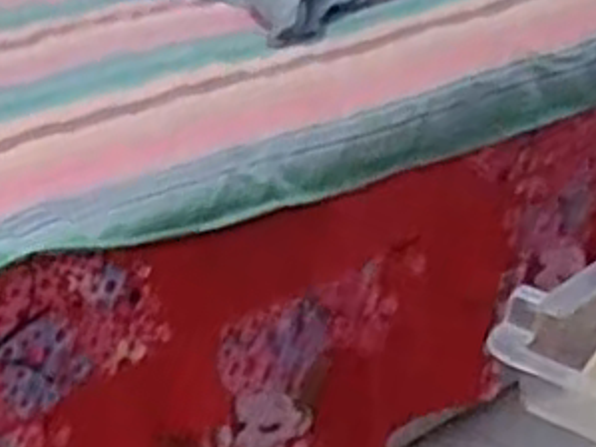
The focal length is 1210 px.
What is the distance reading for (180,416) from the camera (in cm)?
119.6

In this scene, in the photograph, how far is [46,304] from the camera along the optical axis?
105.1cm

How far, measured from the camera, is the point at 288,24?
1424 millimetres

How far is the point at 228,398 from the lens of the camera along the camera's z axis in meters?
1.23

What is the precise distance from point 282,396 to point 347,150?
273 mm

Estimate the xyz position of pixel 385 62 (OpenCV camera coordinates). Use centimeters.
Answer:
(10.0, -18.5, 139.4)

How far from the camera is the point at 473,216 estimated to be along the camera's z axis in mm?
1432

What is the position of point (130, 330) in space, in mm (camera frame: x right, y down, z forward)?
(-157, 100, 1124)

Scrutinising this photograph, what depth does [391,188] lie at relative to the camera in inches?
51.87

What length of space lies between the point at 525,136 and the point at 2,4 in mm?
691

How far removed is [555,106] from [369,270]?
320 mm

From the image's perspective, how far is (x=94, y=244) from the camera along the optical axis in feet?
3.52

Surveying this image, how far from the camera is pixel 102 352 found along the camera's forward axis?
43.71 inches

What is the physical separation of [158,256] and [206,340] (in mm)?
114

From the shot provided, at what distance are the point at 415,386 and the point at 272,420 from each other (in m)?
0.24

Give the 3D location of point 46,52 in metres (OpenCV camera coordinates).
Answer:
(-0.294, -0.200, 1.406)

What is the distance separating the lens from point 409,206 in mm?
1346
